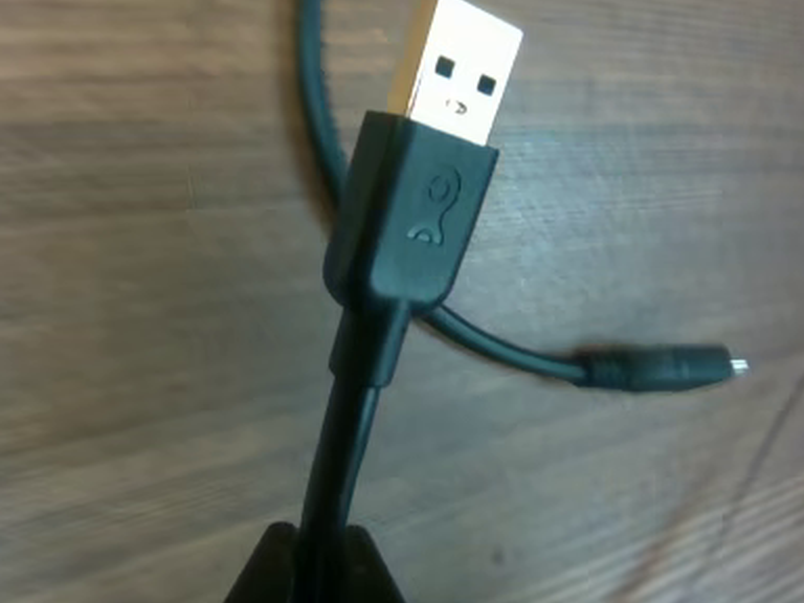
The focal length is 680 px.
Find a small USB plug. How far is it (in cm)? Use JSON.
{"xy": [461, 45], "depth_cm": 7.4}
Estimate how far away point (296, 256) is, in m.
0.141
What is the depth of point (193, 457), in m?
0.135
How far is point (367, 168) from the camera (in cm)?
7.8
